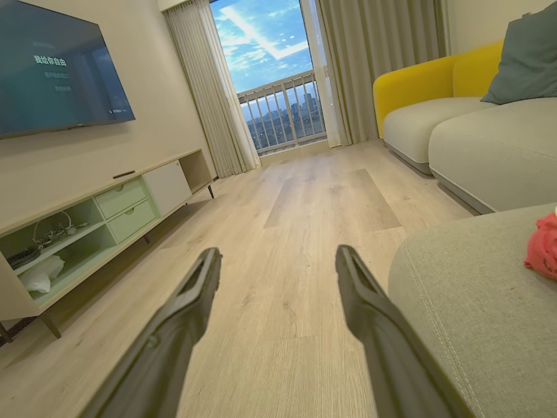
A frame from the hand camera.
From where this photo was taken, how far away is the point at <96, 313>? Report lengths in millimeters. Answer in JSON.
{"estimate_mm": 1293}
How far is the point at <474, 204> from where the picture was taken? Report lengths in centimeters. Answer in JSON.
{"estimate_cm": 113.0}
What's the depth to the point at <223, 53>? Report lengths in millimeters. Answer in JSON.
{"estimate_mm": 3548}
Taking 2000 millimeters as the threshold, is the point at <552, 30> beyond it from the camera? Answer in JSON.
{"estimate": false}
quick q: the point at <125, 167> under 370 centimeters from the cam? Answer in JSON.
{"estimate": true}
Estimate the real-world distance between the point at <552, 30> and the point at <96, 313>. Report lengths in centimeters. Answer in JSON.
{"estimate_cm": 236.7}
